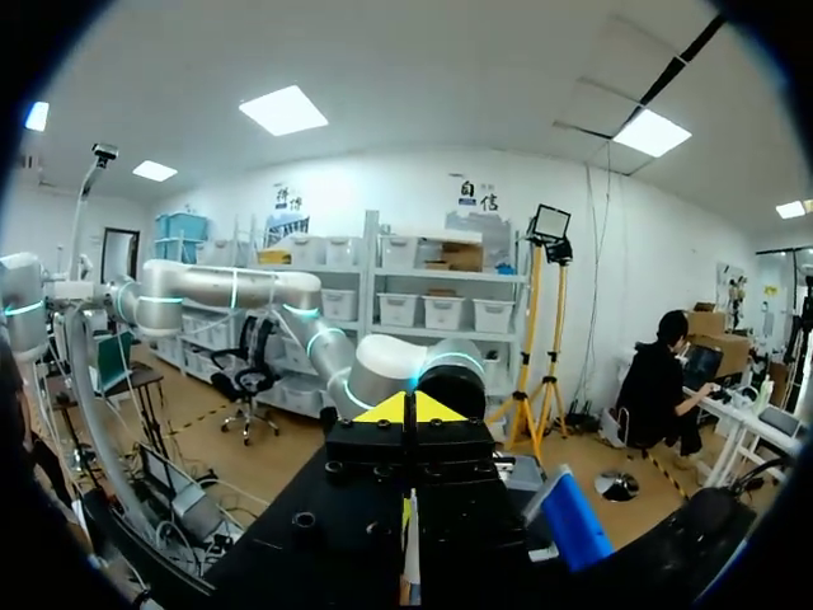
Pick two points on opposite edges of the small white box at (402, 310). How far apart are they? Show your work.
Real span ≈ 25.6 cm
Endpoints: (380, 310), (416, 310)
Apparent span = 416 − 380 = 36 px
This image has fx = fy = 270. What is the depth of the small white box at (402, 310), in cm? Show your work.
Depth = focal length × real span / apparent span = 270 × 25.6 / 36 = 192.0 cm
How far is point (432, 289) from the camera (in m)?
2.279
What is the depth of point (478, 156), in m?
2.289
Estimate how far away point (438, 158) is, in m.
2.343
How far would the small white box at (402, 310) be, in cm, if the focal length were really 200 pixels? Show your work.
Depth = focal length × real span / apparent span = 200 × 25.6 / 36 = 142.2 cm
